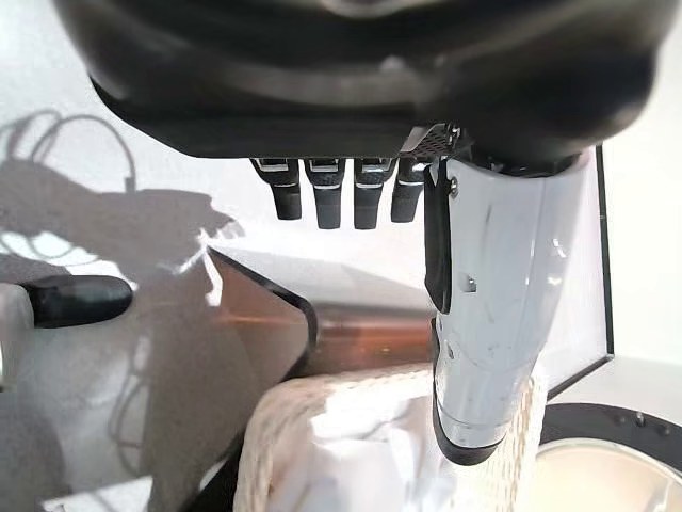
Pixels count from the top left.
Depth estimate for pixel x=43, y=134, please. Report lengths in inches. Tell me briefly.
In camera coordinates, pixel x=43, y=134 has a depth of 18.5 inches.
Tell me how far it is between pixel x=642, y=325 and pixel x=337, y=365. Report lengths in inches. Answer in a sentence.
In the real scene, pixel x=642, y=325 and pixel x=337, y=365 are separated by 63.1 inches, point to point.
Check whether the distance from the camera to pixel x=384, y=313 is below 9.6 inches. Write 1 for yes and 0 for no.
0
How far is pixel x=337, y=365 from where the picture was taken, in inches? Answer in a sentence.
In this image, the depth of pixel x=337, y=365 is roughly 11.7 inches.
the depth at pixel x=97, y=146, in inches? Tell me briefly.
Looking through the camera, pixel x=97, y=146 is about 19.8 inches away.
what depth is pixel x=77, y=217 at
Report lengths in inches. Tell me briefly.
Pixel x=77, y=217 is at a depth of 19.2 inches.
